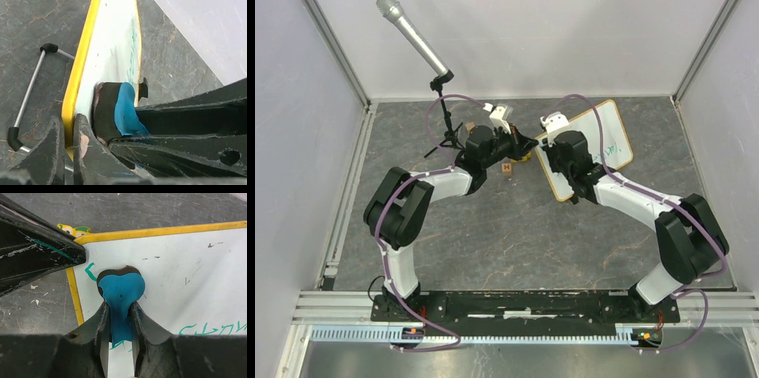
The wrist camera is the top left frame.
Which is closer to the camera if you compare the surface at (59, 16) and the board at (112, 42)?
Answer: the board at (112, 42)
The surface at (211, 92) or the surface at (224, 24): which one is nearer the camera?
Answer: the surface at (211, 92)
Q: distance between the surface at (211, 92) and the board at (112, 42)?
Answer: 9.5 cm
what's the real distance the surface at (175, 108) to the surface at (224, 24)
Answer: 51.7 cm
Is distance camera to the surface at (121, 144) smaller than 30 cm?
Answer: yes
What's the straight distance from the surface at (121, 144) over to the surface at (147, 150)?
Answer: 1.8 cm
